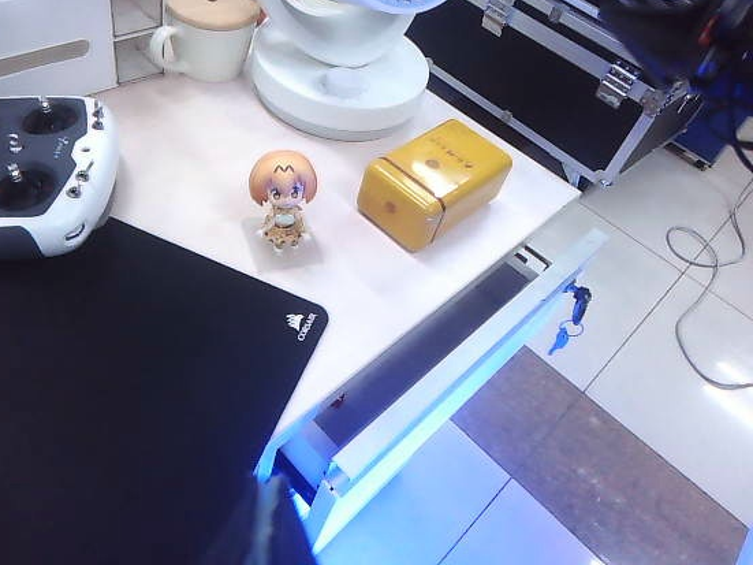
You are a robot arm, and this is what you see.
Prompt: Question for the scene: gripper goes 6 inches ahead in its facing direction — is the small figurine at (283,181) still beyond it?
Response: yes

